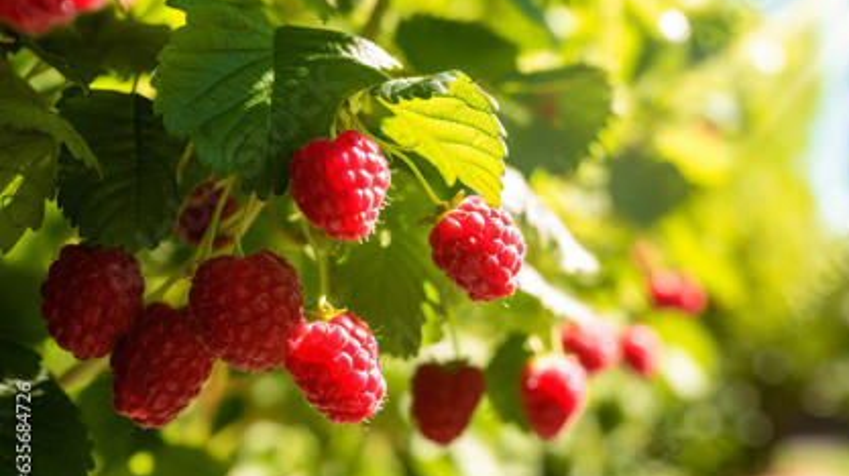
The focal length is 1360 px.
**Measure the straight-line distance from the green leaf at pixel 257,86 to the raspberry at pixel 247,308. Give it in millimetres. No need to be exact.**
Approximately 40 mm

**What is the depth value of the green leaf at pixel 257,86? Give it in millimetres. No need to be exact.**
Approximately 242 mm

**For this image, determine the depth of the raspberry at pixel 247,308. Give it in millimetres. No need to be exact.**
Approximately 240 mm

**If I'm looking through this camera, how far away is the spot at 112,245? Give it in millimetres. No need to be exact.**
Approximately 246 mm

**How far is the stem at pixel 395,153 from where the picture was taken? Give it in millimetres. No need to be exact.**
Approximately 268 mm

